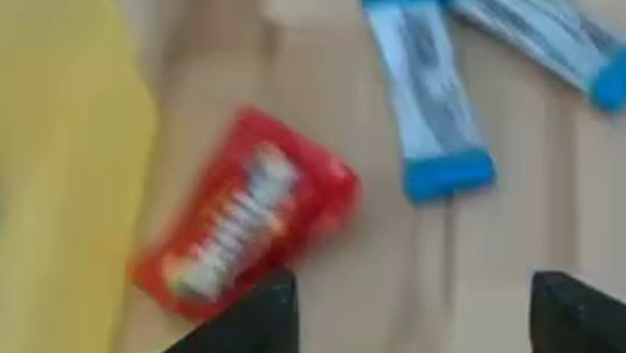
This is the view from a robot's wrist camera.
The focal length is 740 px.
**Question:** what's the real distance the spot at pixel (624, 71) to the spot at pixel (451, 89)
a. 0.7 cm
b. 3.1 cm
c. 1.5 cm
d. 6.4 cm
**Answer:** d

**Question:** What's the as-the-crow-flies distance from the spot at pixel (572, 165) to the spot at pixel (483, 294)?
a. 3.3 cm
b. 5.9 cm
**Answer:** b

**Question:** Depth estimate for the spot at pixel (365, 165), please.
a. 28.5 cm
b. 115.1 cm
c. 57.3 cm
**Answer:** a

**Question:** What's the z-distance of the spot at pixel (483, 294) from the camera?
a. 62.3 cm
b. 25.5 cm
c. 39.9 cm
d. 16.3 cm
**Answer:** b

